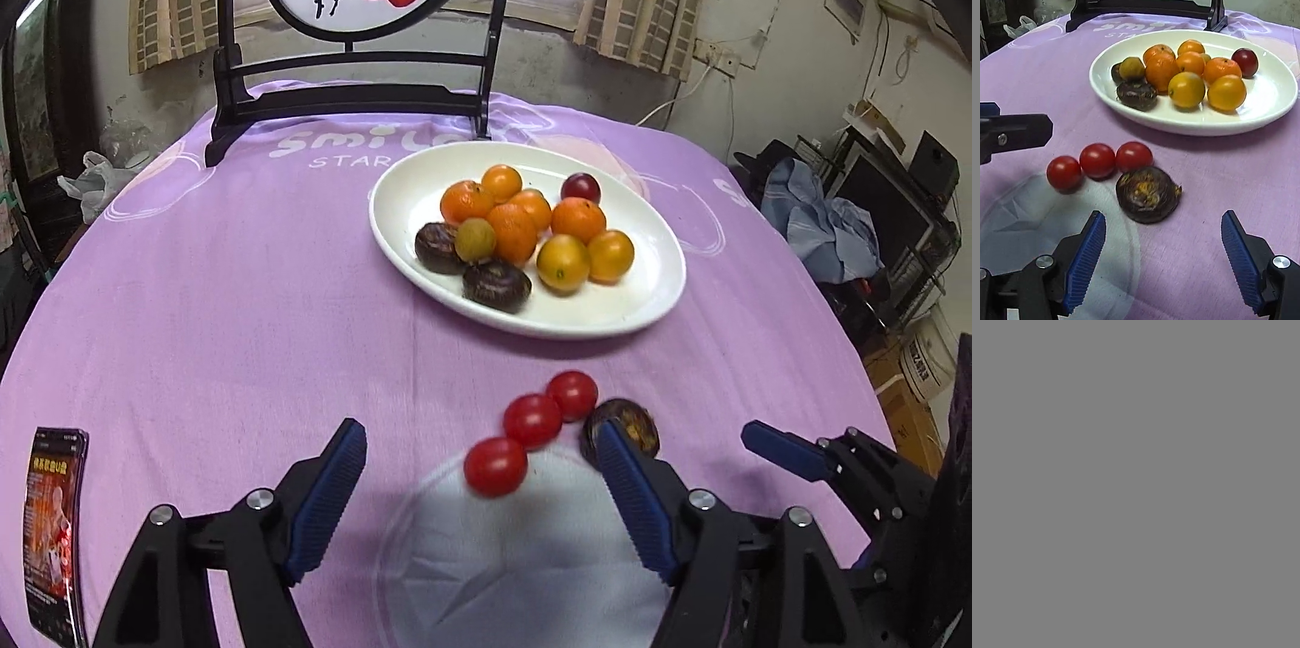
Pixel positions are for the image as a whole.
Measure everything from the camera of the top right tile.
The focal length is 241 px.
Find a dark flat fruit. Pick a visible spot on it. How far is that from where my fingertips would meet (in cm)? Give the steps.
Where the fingertips would meet: at (1166, 220), depth: about 12.9 cm
Dark flat fruit: at (1148, 194), depth: about 16.5 cm
Ahead = object depth - fingertip depth = 16.5 - 12.9 = 3.6 cm
Right of the fingertips: about -1.2 cm
Down from the fingertips: about -0.9 cm
Total distance = sqrt(ahead^2 + right^2 + down^2) = sqrt(3.6^2 + (-1.2)^2 + (-0.9)^2) = 3.9 cm
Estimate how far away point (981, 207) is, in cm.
17.7
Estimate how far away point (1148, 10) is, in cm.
46.7
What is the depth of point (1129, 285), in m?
0.14
